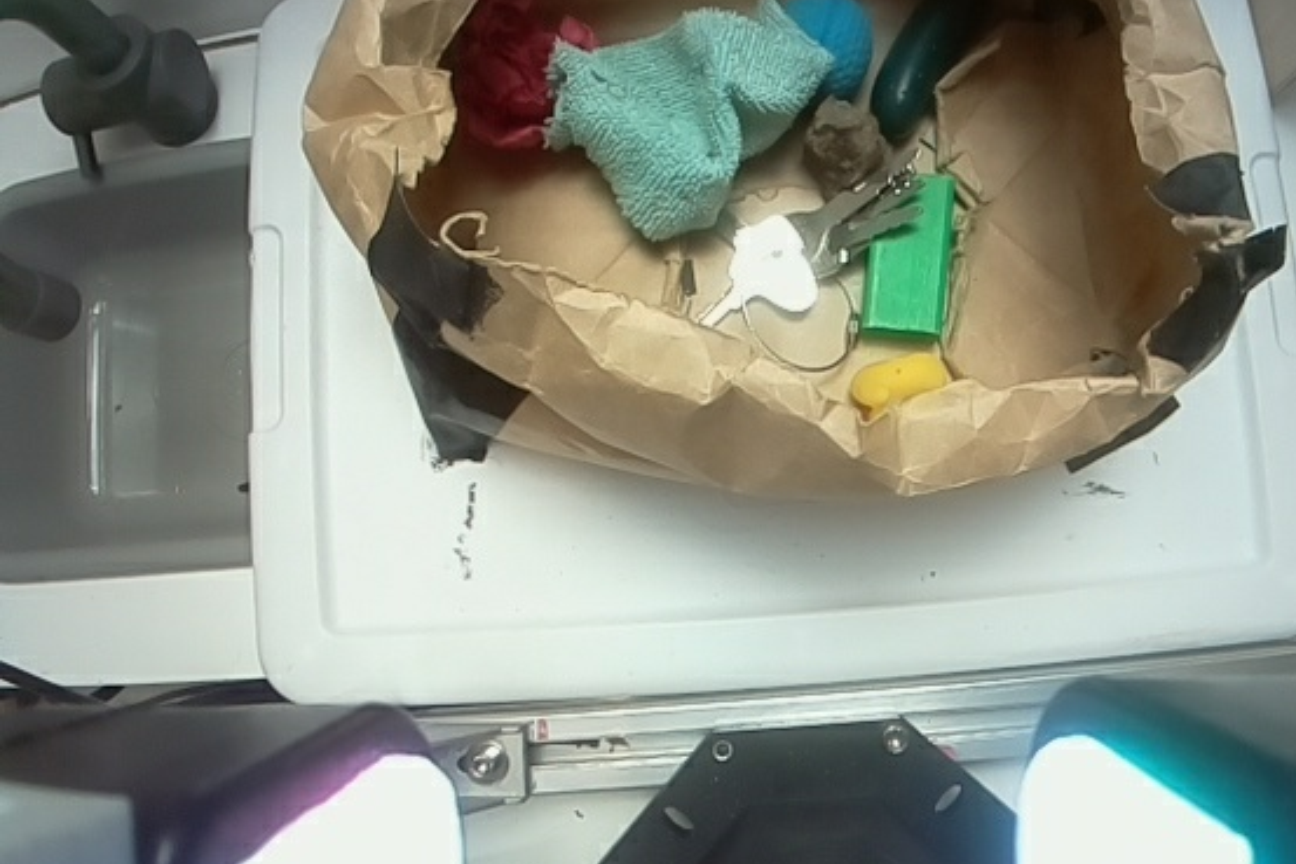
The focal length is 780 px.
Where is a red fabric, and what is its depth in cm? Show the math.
Location: (505, 64)
Edges: (474, 141), (543, 10)
Apparent size = sqrt((543 - 474)**2 + (141 - 10)**2) = 148 px
Real size ~ 5.1 cm
Depth = focal length * real size / apparent size = 780 * 5.1 / 148 = 26.9 cm
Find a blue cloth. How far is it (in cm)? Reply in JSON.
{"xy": [680, 104], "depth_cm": 26.5}
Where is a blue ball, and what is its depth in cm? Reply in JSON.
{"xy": [828, 26], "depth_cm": 26.5}
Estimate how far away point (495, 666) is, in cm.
28.1
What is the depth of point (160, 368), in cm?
29.5
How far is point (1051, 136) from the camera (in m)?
0.295
